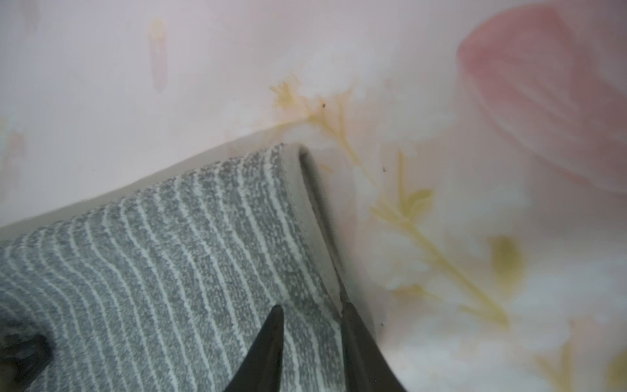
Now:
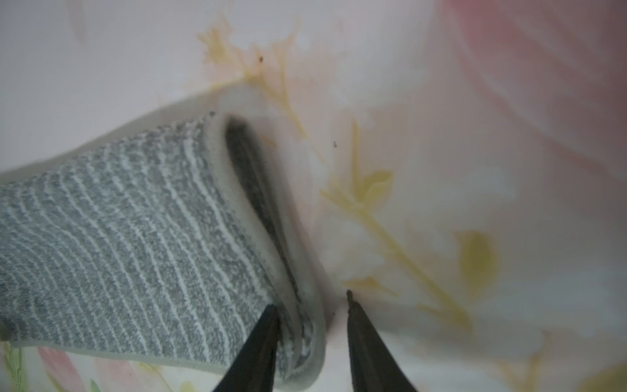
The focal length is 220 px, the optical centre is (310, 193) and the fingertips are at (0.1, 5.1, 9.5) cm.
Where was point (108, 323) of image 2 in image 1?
[134, 367]
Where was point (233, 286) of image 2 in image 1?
[290, 298]
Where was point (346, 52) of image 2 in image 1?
[394, 101]
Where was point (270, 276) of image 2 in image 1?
[326, 285]
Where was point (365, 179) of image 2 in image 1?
[410, 197]
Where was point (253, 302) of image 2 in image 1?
[308, 314]
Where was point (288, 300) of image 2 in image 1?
[343, 310]
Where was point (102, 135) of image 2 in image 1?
[161, 169]
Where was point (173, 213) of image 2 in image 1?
[242, 230]
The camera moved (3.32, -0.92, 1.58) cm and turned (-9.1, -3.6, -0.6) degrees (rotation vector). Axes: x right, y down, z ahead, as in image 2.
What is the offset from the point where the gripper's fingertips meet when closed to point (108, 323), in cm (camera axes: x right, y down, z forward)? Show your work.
In image 1: (134, 367)
Lens distortion: small
Without the rotation = (134, 367) rotated by (9.1, 3.6, 0.6) degrees = (170, 309)
Disparity in x = 170 - 108 = 62 px
Pixels from centre = 170 - 310 = -140 px
Depth = (focal length × move right - pixels from centre × move ahead) / disparity = (220 × 3.32 - (-140) × 1.58) / 62 = (730.4 - (-221.2)) / 62 = 951.6 / 62 = 15.3 cm
Right of the camera ≈ -14.1 cm
Down from the camera ≈ 8.5 cm
Offset = (right, down, depth) - fingertips = (-14.1, 8.5, 15.3) - (0.1, 5.1, 9.5) = (-14.2, 3.4, 5.8) cm
Would closing now pinch that exact spot? no
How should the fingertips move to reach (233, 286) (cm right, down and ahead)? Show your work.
In image 1: (290, 298)
Lens distortion: small
Without the rotation = (290, 298) rotated by (9.1, 3.6, 0.6) degrees = (304, 257)
Disparity in x = 304 - 233 = 71 px
Pixels from centre = 304 - 310 = -6 px
Depth = (focal length × move right - pixels from centre × move ahead) / disparity = (220 × 3.32 - (-6) × 1.58) / 71 = (730.4 - (-9.48)) / 71 = 739.88 / 71 = 10.4 cm
Right of the camera ≈ -3.7 cm
Down from the camera ≈ 4.1 cm
Offset = (right, down, depth) - fingertips = (-3.7, 4.1, 10.4) - (0.1, 5.1, 9.5) = (-3.8, -1.0, 0.9) cm
Would closing now pinch that exact spot? maybe
